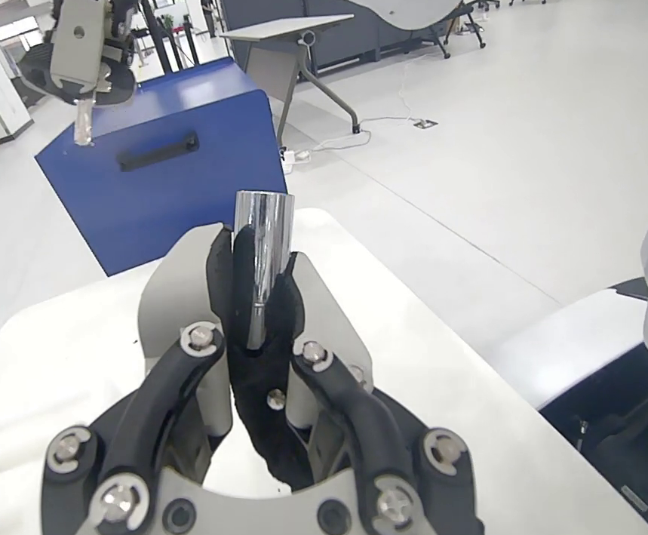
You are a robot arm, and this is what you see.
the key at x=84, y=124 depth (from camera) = 16.8 cm
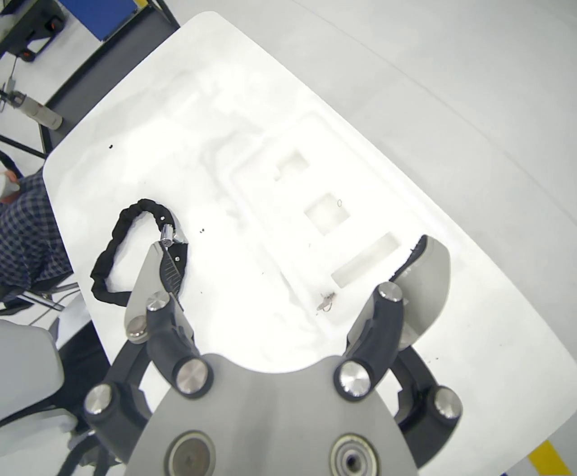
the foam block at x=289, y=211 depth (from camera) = 32.3 cm
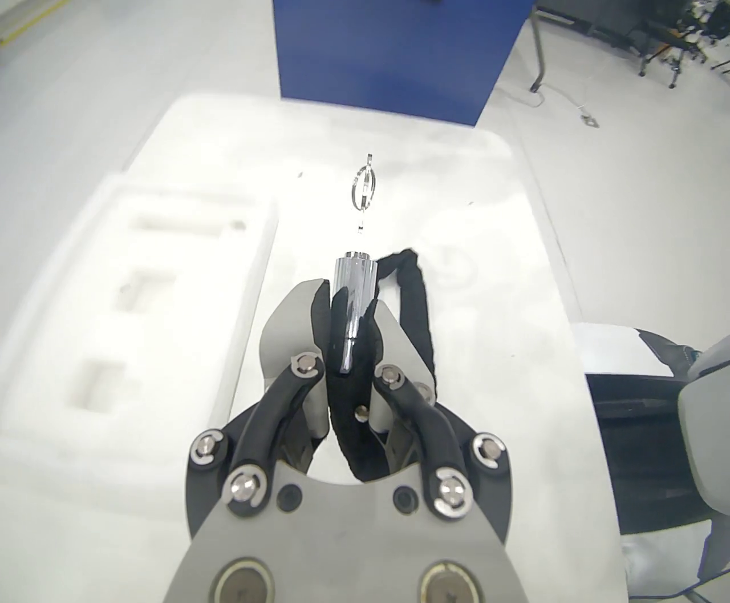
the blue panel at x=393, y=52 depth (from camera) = 44.9 cm
